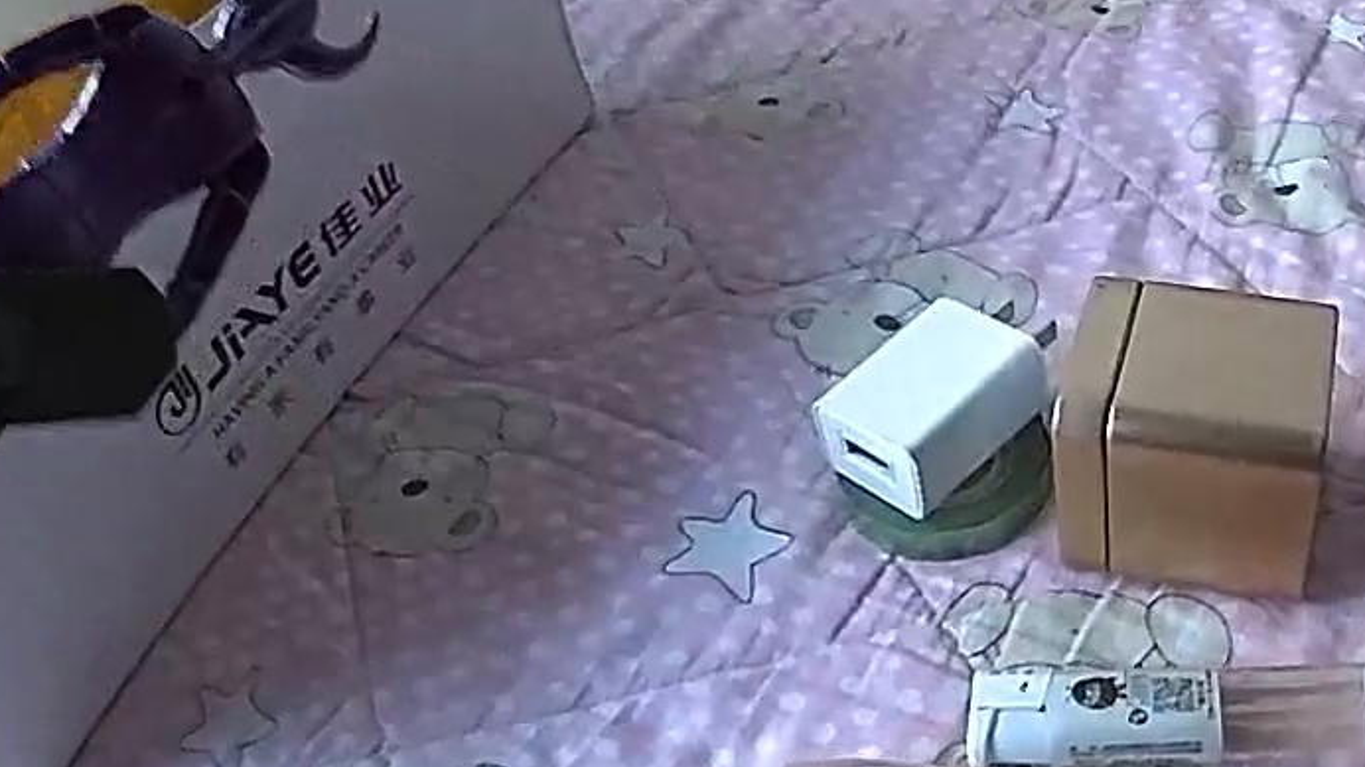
Where, right or left, would the white charger be in a left-right mirrored copy of the picture?
A: right B: left
B

Which way does the white charger travel if it's shoved outward, away from the photo's middle, right or left?
A: right B: left
A

Splitting the image down the middle, would the right piece hold less or more of the gold tin at pixel (1190, 432) than the left piece?
A: more B: less
A

